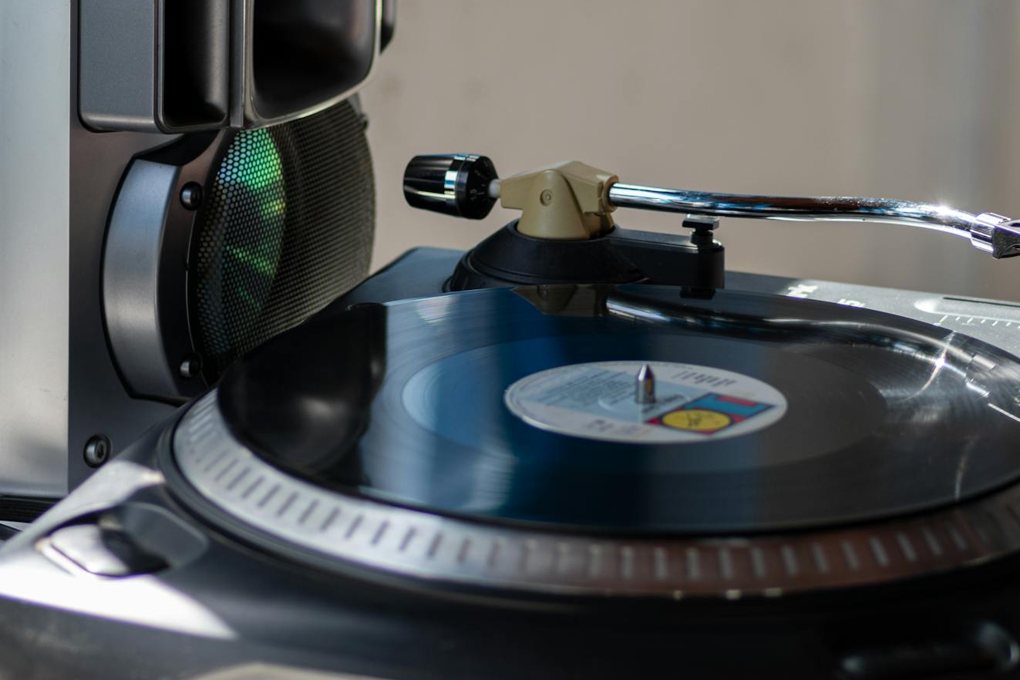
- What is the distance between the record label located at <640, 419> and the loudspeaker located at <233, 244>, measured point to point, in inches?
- 9.6 in
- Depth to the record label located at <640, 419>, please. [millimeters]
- 812 mm
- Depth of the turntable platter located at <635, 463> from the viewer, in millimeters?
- 772 mm
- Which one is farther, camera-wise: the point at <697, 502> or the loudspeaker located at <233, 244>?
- the loudspeaker located at <233, 244>
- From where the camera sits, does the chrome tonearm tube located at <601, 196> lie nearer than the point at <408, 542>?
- nope
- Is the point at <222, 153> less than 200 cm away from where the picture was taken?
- yep
